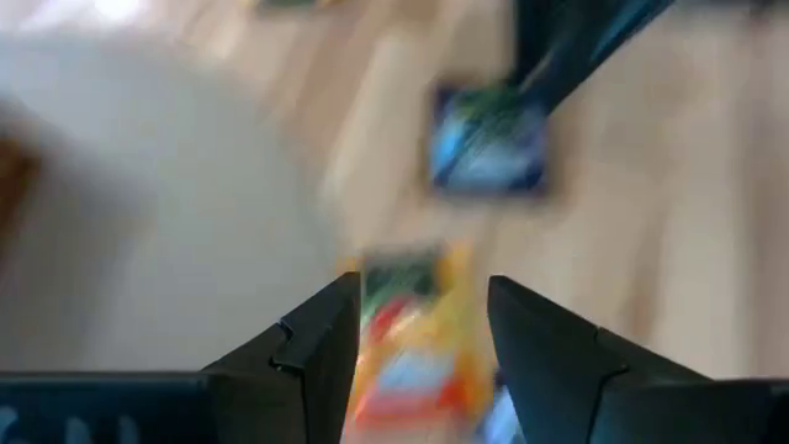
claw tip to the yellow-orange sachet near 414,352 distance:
85 mm
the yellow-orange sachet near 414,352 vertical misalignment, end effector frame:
down 63 mm
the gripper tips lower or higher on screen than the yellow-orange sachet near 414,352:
higher
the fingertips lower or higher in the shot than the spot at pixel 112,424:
higher
